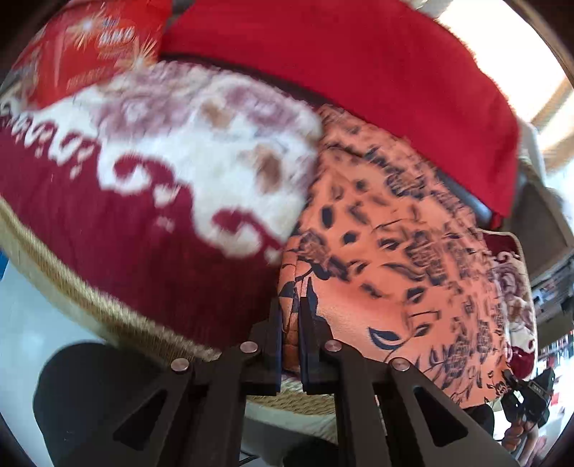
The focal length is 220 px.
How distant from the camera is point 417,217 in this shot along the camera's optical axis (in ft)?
0.800

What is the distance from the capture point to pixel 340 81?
391mm

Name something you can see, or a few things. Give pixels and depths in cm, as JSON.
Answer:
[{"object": "plush blanket", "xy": [144, 202], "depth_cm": 13.6}, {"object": "bright red cloth", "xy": [358, 69], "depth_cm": 37.3}]

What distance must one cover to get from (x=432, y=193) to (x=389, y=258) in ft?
0.611

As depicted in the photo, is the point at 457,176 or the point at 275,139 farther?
the point at 457,176

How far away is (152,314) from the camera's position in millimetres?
118

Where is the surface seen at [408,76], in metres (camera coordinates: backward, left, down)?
(-0.366, -0.297, -0.419)

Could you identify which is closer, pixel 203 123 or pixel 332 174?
pixel 203 123

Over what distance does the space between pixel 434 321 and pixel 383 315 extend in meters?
0.071

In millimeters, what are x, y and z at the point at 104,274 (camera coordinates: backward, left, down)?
(-108, 122, 19)

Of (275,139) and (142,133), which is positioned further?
(275,139)

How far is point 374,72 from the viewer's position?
1.224 ft

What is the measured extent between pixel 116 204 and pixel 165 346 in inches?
4.23

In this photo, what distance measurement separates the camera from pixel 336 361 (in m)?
0.068

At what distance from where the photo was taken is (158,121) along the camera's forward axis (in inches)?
6.83

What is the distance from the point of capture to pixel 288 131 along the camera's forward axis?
278 mm

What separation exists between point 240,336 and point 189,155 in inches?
6.11

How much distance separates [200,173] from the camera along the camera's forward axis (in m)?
0.169
